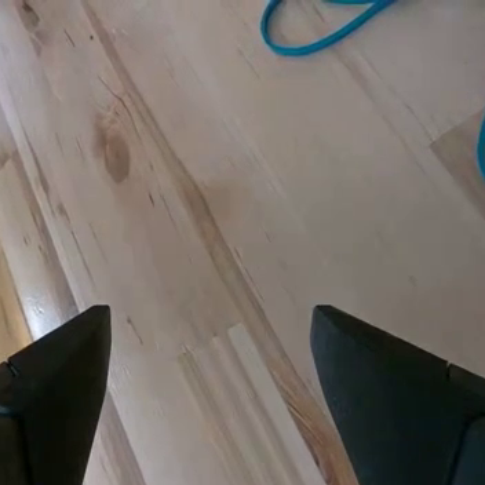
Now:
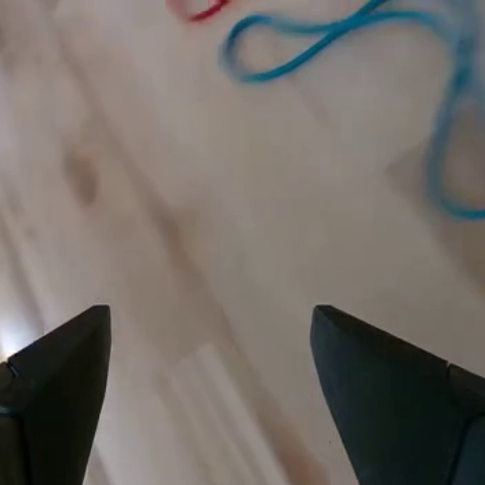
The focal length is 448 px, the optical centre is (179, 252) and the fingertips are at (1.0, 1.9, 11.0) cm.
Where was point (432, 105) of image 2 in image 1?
out of view
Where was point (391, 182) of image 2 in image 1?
[438, 161]
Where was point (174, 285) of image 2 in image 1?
[203, 265]
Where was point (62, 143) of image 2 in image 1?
[93, 121]
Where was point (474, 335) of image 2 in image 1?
out of view
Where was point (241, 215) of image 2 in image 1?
[276, 193]
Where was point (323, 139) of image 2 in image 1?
[366, 115]
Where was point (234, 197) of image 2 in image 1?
[270, 175]
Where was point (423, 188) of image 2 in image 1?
[472, 167]
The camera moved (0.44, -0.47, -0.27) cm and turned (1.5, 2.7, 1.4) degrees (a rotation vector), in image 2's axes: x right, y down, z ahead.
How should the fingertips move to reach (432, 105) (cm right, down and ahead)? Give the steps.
In image 1: out of view, so can't triangulate
Depth by eye ≈ 15.2 cm
Right of the camera ≈ 8.7 cm
Down from the camera ≈ -5.1 cm
Offset = (right, down, depth) − fingertips = (8.7, -5.1, 15.2) − (1.0, 1.9, 11.0) = (7.7, -7.0, 4.2) cm
If I closed now, would that point be between the fingertips? no
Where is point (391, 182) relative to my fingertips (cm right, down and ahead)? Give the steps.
In image 1: (438, 161)
Lens distortion: small
Corrected for the turn = (438, 161) rotated by (-1.5, -2.7, -1.4) degrees = (407, 169)
Shift in x = 407 − 391 = 16 px
Pixels from centre = 407 − 179 = 228 px
Depth = (focal length × move right − pixels from centre × move ahead) / shift = (448 × 0.44 − 228 × (-0.27)) / 16 = (197.12 − (-61.56)) / 16 = 258.68 / 16 = 16.2 cm
Right of the camera = (x − centre x) × depth / focal length = (391 − 179) × 16.2 / 448 = 7.7 cm
Down from the camera = (y − centre y) × depth / focal length = (182 − 252) × 16.2 / 448 = -2.5 cm
Offset = (right, down, depth) − fingertips = (7.7, -2.5, 16.2) − (1.0, 1.9, 11.0) = (6.7, -4.4, 5.2) cm
If I closed now, would that point be between the fingertips? no
